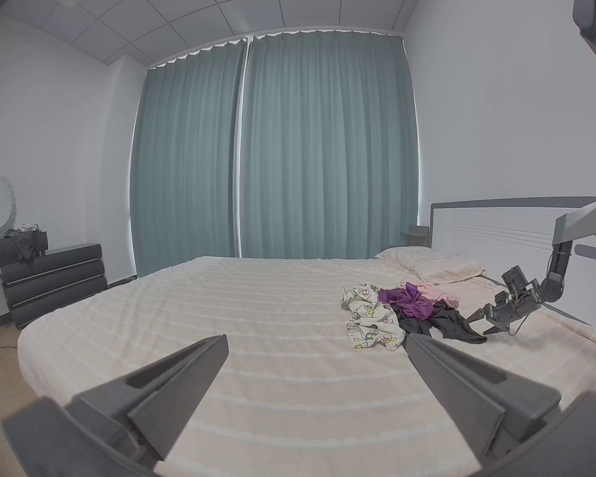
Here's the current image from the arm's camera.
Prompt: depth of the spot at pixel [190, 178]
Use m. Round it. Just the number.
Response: 1.9

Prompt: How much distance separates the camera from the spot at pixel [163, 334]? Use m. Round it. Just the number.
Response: 0.5

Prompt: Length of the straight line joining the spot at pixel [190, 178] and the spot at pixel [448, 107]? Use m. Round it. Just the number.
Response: 2.5

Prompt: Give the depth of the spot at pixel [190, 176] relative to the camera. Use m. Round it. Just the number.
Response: 1.9

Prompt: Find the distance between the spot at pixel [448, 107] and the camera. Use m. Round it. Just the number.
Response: 1.0

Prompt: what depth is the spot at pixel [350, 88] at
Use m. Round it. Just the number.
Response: 1.6

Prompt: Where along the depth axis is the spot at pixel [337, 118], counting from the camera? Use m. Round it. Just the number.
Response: 1.7

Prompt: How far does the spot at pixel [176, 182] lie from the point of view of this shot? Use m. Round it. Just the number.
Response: 2.0

